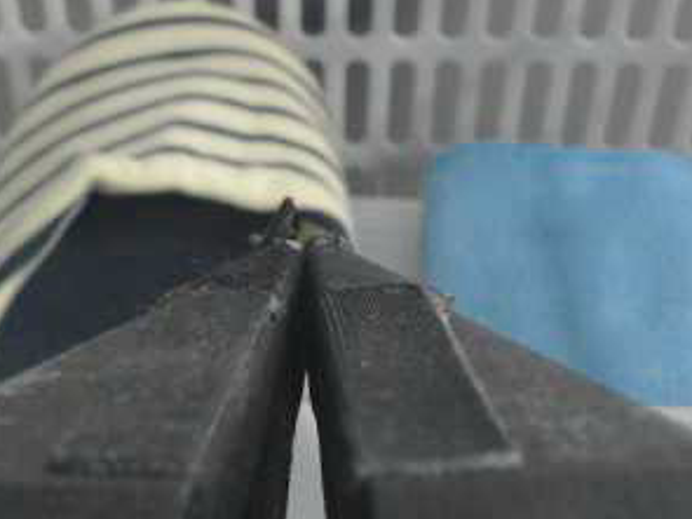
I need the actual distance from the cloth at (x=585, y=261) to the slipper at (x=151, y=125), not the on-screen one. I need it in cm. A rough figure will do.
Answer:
13 cm
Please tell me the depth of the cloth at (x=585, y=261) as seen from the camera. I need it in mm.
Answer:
418 mm
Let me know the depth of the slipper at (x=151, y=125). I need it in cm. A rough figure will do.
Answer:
43 cm
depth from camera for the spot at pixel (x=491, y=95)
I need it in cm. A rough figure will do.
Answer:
53 cm
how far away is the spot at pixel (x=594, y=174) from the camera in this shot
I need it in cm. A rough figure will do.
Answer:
45 cm
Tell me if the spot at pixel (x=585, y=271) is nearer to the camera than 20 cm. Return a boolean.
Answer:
false
